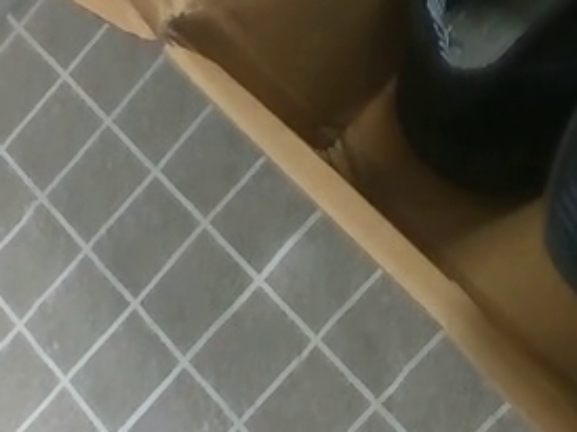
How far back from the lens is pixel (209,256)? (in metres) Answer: 0.565 metres.
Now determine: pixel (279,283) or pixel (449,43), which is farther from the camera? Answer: Pixel (279,283).
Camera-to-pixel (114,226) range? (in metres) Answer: 0.592 metres.
